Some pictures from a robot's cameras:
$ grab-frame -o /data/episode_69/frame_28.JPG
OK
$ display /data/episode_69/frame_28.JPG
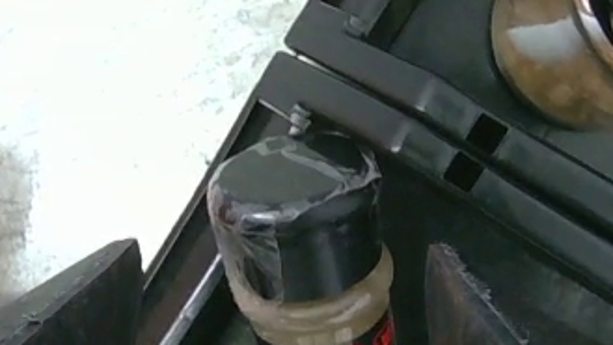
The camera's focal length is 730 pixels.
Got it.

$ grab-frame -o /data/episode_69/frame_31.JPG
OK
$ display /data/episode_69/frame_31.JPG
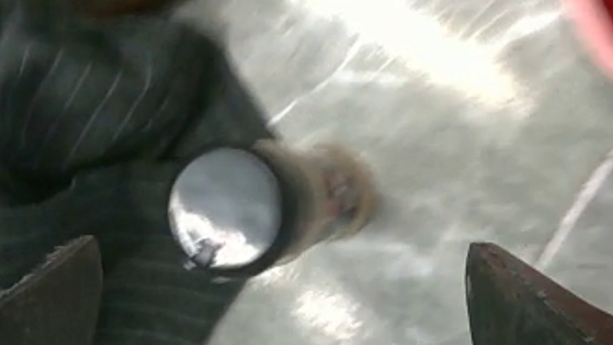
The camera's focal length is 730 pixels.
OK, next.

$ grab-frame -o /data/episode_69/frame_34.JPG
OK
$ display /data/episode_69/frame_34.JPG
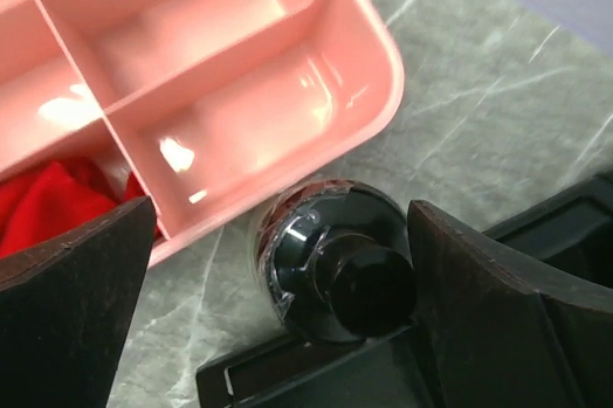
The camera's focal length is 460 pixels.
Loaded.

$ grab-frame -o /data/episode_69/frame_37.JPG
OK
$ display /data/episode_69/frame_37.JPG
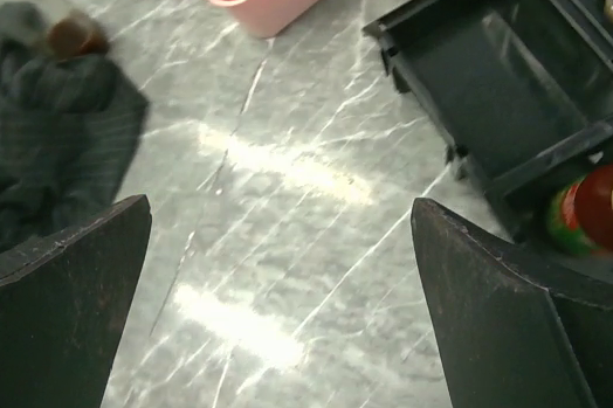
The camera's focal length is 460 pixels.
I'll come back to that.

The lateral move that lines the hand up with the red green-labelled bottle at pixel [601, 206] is 0.165 metres right.
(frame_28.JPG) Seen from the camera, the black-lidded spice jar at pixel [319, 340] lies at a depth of 0.174 metres.
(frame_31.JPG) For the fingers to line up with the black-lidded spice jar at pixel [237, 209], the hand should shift 0.014 metres left.
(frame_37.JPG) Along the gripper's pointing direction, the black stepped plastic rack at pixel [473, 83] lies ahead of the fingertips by 0.215 metres.
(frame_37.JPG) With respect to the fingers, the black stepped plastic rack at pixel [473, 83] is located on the right.
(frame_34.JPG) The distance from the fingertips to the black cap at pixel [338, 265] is 0.031 metres.
